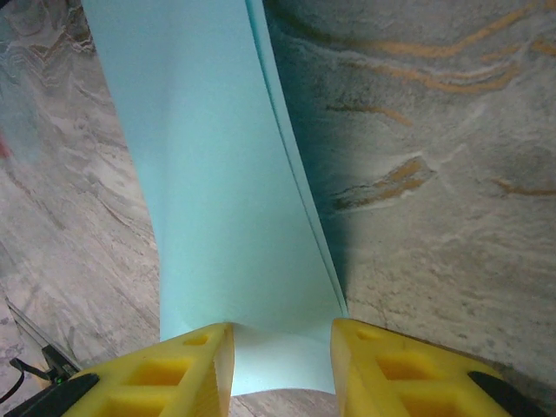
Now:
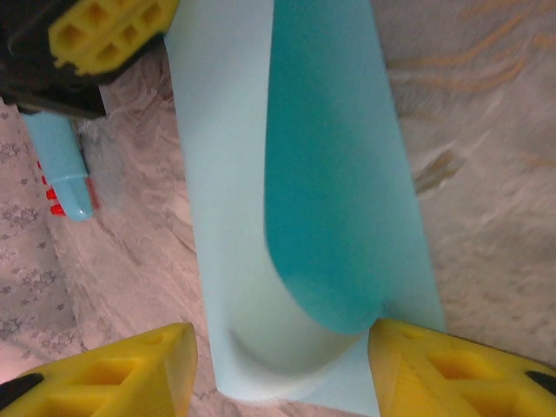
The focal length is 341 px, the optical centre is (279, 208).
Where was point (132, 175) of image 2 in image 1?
[44, 128]
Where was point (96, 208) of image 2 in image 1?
[4, 157]
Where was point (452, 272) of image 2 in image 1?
[404, 285]
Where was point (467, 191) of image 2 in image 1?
[431, 206]
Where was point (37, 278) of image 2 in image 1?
out of view
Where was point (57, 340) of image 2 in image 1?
out of view
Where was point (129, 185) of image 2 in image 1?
[42, 139]
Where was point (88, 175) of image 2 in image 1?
out of view
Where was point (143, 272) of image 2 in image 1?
[68, 236]
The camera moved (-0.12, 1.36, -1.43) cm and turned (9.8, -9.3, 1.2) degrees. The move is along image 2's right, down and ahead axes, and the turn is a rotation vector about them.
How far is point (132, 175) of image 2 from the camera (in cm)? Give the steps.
Match in image 1: (44, 128)
Lens distortion: small
Corrected for the turn = (44, 128) rotated by (-9.8, 9.3, -1.2) degrees = (121, 196)
Disparity in y = 196 - 175 = 21 px
Pixels from centre = 196 - 208 = -12 px
Depth = (focal length * move down - pixels from centre * move ahead) / disparity = (341 * 1.36 - (-12) * (-1.43)) / 21 = (463.76 - 17.16) / 21 = 446.6 / 21 = 21.3 cm
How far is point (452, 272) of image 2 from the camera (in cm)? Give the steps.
Match in image 1: (404, 285)
Lens distortion: small
Corrected for the turn = (404, 285) rotated by (-9.8, 9.3, -1.2) degrees = (484, 355)
Disparity in y = 355 - 272 = 83 px
Pixels from centre = 355 - 208 = 147 px
Depth = (focal length * move down - pixels from centre * move ahead) / disparity = (341 * 1.36 - 147 * (-1.43)) / 83 = (463.76 - (-210.21)) / 83 = 673.97 / 83 = 8.1 cm
